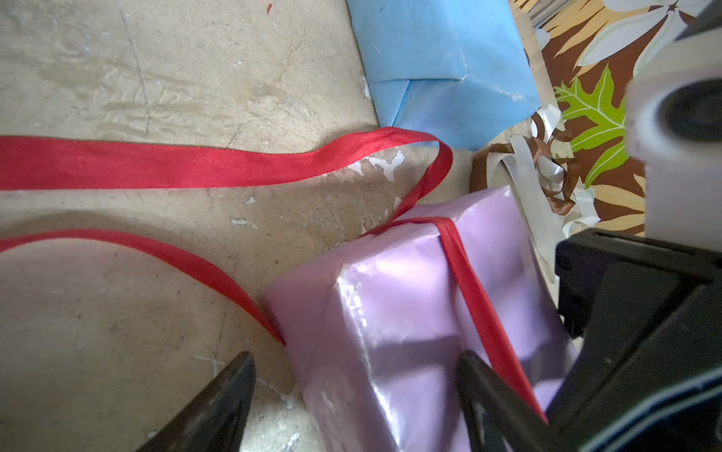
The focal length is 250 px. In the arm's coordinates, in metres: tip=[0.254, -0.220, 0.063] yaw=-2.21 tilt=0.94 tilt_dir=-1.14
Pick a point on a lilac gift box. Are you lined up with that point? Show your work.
Lilac gift box: pixel (410, 313)
Where the gripper would land if lowered straight down: (359, 367)
Error right in the image ≈ 0.008 m
Error up in the image ≈ 0.017 m
Image right, in the arm's axes = (cos(yaw), sin(yaw)) = (cos(-2.21), sin(-2.21)) = (-0.597, -0.803)
Image up, in the arm's axes = (-sin(yaw), cos(yaw)) = (0.803, -0.597)
Move = error right × image right + error up × image up = 0.008 × (-0.597, -0.803) + 0.017 × (0.803, -0.597) = (0.009, -0.017) m
Goal = tip + move = (0.254, -0.220) + (0.009, -0.017) = (0.263, -0.237) m
Distance to move = √(0.009² + (-0.017)²) = 0.019 m
Lined up (within 0.02 m)? 0.019 < 0.02, so yes
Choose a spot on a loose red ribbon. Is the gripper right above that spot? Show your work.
Loose red ribbon: pixel (196, 164)
Where the gripper would land if lowered straight down: (359, 367)
Error right in the image ≈ -0.066 m
Error up in the image ≈ 0.083 m
Image right, in the arm's axes = (cos(yaw), sin(yaw)) = (cos(-2.21), sin(-2.21)) = (-0.597, -0.803)
Image up, in the arm's axes = (-sin(yaw), cos(yaw)) = (0.803, -0.597)
Move = error right × image right + error up × image up = -0.066 × (-0.597, -0.803) + 0.083 × (0.803, -0.597) = (0.106, 0.003) m
Goal = tip + move = (0.254, -0.220) + (0.106, 0.003) = (0.360, -0.217) m
Distance to move = √(0.106² + 0.003²) = 0.106 m
Lined up (within 0.02 m)? 0.106 ≥ 0.02, so no
